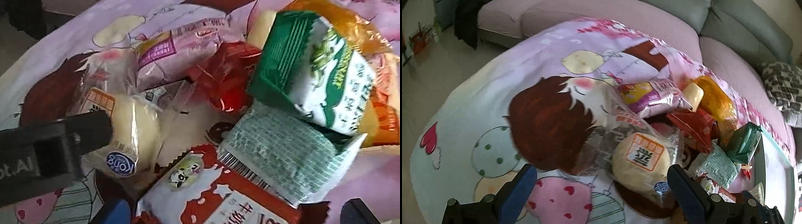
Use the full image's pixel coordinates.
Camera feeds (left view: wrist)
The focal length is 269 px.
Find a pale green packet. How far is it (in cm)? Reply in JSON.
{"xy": [285, 154], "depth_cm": 13.4}
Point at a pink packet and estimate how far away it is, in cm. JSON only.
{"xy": [176, 45], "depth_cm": 20.2}
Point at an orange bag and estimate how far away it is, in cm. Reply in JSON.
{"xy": [342, 20], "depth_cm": 18.7}
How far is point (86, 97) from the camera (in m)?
0.16
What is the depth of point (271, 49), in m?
0.11
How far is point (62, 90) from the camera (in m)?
0.23
